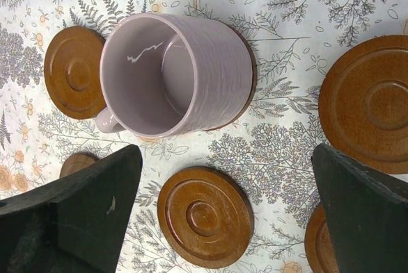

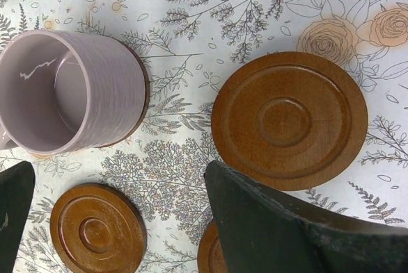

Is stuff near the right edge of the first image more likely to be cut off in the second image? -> no
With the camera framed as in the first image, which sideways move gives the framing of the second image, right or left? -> right
